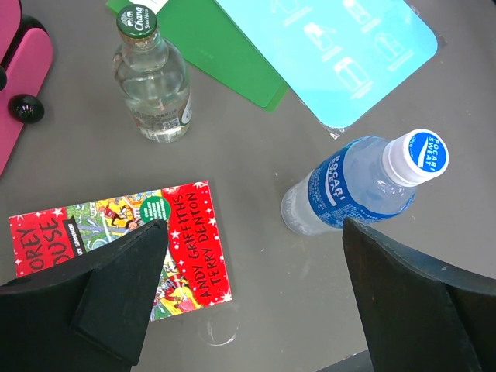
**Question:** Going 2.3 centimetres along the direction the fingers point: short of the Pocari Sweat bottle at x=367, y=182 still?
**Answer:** Yes

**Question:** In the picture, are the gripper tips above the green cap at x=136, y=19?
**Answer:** No

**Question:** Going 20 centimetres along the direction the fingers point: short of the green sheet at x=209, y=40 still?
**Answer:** Yes

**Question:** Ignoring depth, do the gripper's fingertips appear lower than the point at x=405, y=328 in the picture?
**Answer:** No

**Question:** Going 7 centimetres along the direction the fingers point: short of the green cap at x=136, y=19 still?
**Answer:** Yes

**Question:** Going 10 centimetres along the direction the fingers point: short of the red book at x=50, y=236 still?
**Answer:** No

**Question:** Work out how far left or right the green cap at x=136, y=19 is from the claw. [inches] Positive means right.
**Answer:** -3.2

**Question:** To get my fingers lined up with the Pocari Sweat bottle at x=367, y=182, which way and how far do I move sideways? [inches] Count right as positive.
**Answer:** 2.9

